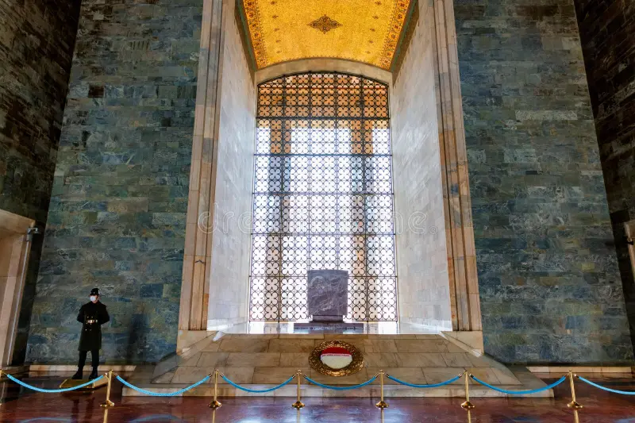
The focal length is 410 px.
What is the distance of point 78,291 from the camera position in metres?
6.97

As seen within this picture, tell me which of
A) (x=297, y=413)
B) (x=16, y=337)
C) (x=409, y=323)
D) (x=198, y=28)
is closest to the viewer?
(x=297, y=413)

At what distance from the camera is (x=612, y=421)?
412 centimetres

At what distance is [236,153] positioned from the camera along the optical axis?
9.74 m

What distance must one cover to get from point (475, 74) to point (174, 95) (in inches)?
229

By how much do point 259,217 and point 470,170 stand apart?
6.38 m

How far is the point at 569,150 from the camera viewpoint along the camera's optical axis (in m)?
7.64

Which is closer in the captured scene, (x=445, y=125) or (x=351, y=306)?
(x=445, y=125)

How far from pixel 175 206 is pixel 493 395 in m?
5.77

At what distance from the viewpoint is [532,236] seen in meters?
7.25

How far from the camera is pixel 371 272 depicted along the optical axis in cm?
1166

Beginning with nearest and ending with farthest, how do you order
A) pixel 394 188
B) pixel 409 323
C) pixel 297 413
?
pixel 297 413 → pixel 409 323 → pixel 394 188

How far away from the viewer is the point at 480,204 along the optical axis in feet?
24.1

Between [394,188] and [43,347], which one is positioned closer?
[43,347]

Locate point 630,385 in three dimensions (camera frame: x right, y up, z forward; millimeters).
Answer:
(4527, -2513, 5891)

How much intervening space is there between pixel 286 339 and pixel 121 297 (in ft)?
9.49

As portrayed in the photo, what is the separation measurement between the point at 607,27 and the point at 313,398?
27.4 feet

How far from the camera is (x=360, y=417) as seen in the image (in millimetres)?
4281

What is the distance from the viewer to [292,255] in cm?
1162

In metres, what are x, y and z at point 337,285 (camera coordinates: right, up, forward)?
(0.44, -1.62, 8.95)

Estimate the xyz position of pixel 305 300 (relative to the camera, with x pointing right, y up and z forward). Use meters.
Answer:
(-0.32, -2.48, 11.36)

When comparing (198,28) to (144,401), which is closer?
(144,401)

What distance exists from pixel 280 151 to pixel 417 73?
4.73 m
